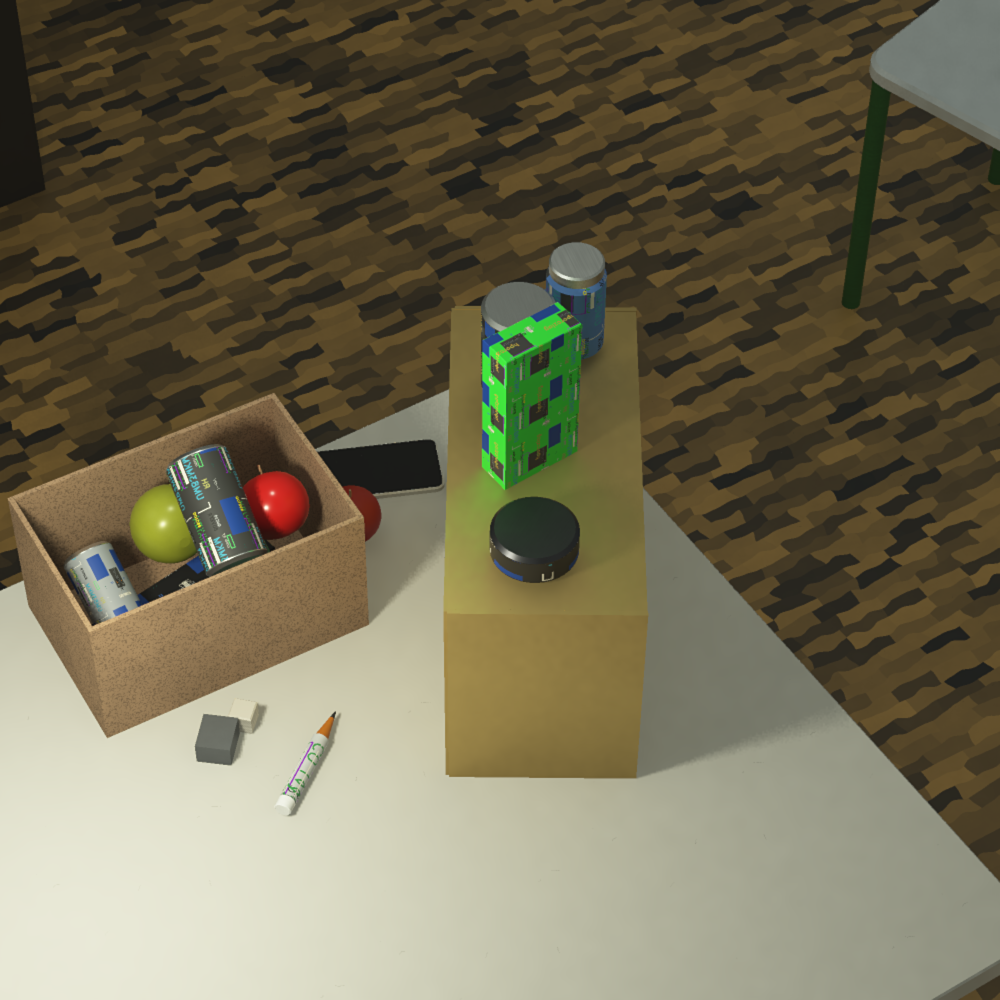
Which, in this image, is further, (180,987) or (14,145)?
(14,145)

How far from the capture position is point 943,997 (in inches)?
100.68

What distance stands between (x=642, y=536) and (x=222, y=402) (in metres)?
1.47

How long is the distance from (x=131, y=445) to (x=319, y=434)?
0.27 m

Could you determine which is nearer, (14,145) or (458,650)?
(458,650)

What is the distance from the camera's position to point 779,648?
2.83 meters

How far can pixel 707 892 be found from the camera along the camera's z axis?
262.8 centimetres

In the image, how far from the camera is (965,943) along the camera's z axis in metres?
2.59

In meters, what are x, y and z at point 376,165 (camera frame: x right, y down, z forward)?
(-0.196, -0.530, 4.300)

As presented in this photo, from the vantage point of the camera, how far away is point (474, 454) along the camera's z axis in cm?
266.3

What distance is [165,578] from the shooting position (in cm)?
283.3

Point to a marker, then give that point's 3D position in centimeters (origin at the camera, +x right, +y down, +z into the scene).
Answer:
(304, 768), at (-19.5, 26.7, 270.2)

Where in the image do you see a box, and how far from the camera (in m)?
(530,395), 2.557 m

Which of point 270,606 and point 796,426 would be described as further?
point 796,426

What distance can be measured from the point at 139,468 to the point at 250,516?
15.6 centimetres

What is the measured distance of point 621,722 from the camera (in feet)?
8.69

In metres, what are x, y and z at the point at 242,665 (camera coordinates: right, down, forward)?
(-0.264, 0.170, 2.782)

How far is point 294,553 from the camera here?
8.868 ft

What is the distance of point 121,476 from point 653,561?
0.57 metres
